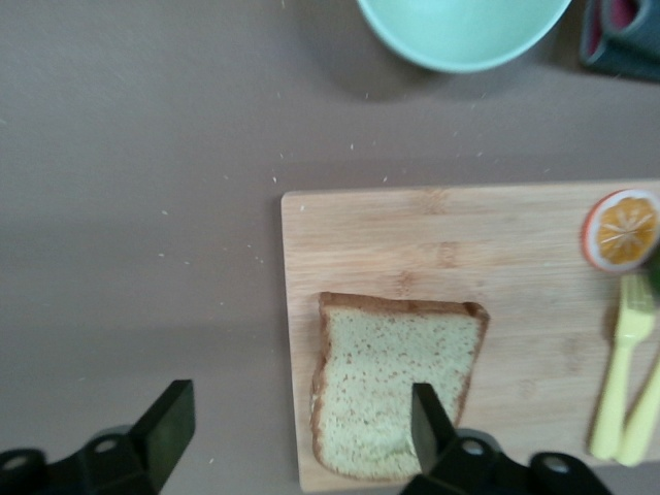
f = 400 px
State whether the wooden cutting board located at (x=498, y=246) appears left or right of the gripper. For the wooden cutting board, it's right.
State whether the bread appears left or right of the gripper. For the bread, it's right.
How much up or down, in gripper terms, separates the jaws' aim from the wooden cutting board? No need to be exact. 5 centimeters up in the tool frame.
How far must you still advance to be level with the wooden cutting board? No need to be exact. Roughly 11 centimeters ahead of the tips.
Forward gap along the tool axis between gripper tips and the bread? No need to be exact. 10 centimeters from the fingertips.
